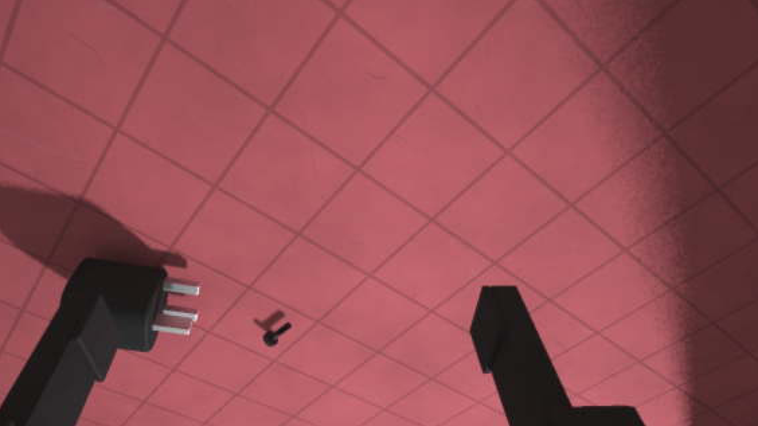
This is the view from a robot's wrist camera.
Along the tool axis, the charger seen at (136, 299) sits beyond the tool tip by 6.2 cm.
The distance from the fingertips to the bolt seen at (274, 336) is 14.7 cm.
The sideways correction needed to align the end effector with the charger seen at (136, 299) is 8.3 cm left.
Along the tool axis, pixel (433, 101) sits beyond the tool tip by 9.2 cm.
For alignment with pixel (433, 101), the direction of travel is right.
